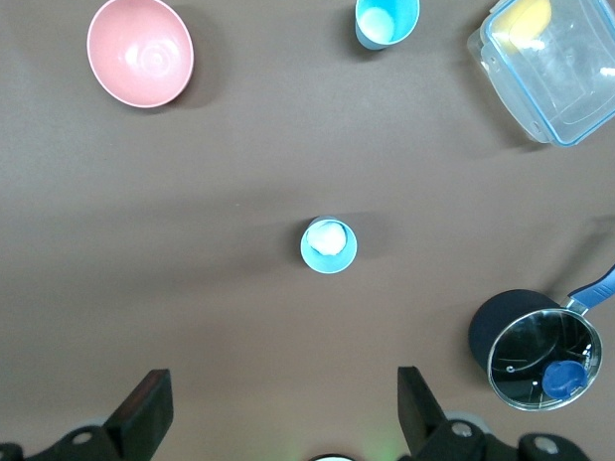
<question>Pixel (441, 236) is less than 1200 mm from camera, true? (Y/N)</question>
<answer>Y</answer>
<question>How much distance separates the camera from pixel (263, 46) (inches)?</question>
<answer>Maybe 21.0 in.</answer>
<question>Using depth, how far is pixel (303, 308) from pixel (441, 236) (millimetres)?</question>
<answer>Around 247 mm, point to point.</answer>
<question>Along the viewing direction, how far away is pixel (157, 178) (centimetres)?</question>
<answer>Roughly 57.5 cm.</answer>
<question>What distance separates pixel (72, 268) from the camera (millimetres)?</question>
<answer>Looks like 609 mm.</answer>
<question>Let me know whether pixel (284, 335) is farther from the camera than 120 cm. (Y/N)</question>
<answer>N</answer>
